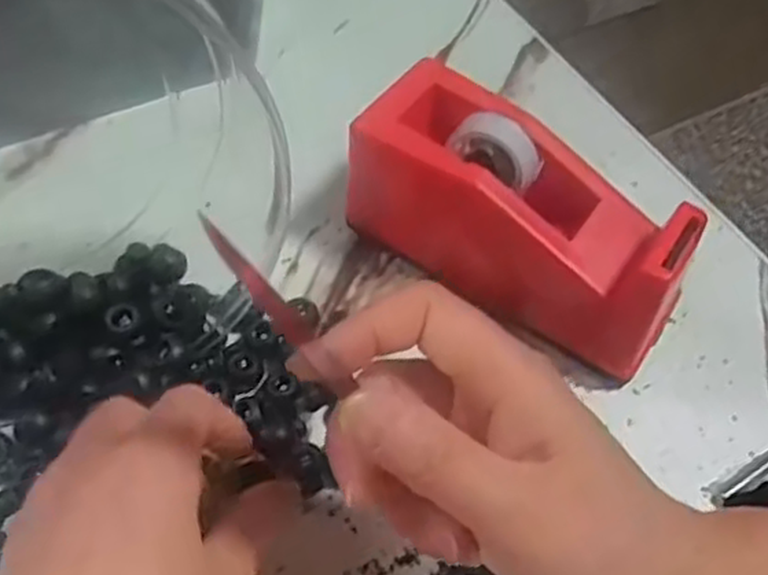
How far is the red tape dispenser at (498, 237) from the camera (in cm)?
35.8
